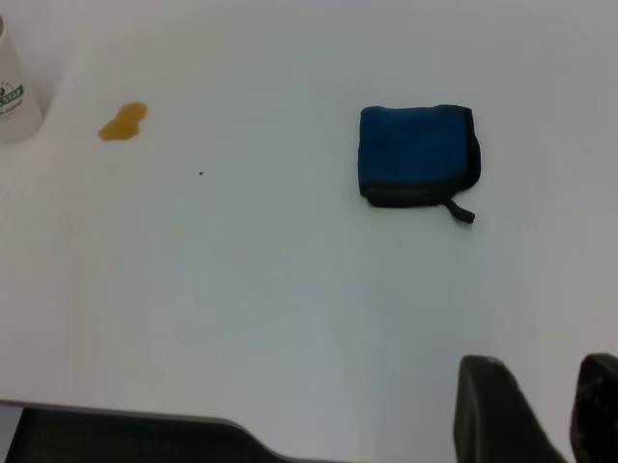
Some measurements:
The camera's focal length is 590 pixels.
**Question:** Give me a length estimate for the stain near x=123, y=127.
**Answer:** about 55 millimeters

